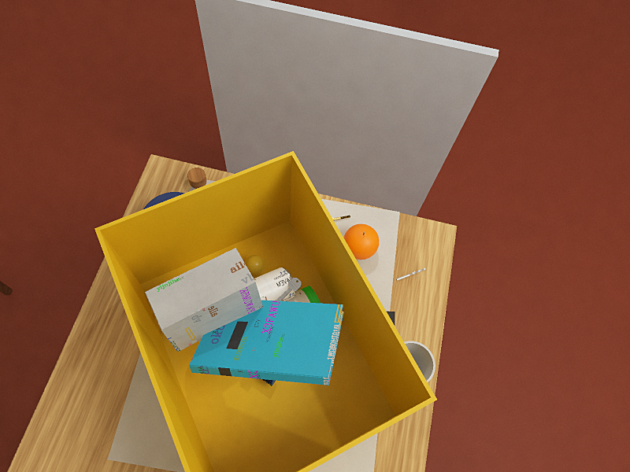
Prompt: Depth to the ball seen at (254, 264), please. Reply in plain English.
Response: Maybe 88.4cm.

Prompt: Tell me the distance between the camera and the box seen at (204, 299). Reply in plain English.
Response: Somewhere near 64.8cm.

Prompt: Compute the depth of the cylinder seen at (197, 178) in camera coordinates. Reply in plain English.
Response: Approximately 96.2cm.

Prompt: What's the additional depth of the point at (476, 83) compared with the point at (263, 284)? Reply in plain English.
Response: 31.2cm behind.

